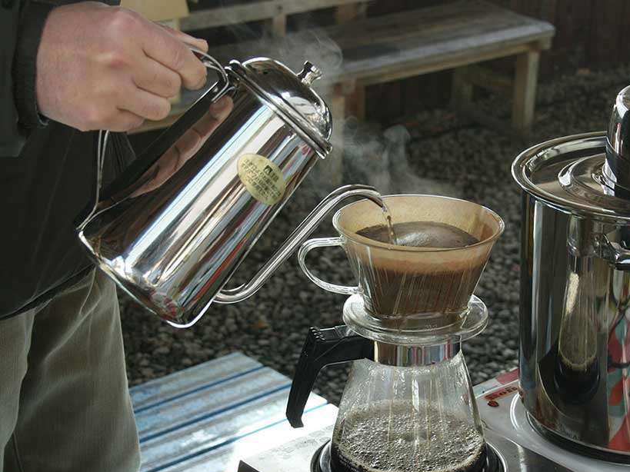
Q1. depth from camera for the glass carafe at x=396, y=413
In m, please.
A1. The glass carafe at x=396, y=413 sits about 1.128 m away.

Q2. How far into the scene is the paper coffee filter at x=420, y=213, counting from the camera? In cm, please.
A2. That's 116.9 cm.

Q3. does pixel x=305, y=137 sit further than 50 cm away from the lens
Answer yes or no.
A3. Yes

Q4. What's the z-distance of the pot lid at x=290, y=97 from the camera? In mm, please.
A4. Approximately 1073 mm.

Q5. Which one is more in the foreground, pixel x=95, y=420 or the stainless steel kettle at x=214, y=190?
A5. the stainless steel kettle at x=214, y=190

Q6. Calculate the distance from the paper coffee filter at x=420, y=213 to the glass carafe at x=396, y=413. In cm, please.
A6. They're about 16.2 cm apart.

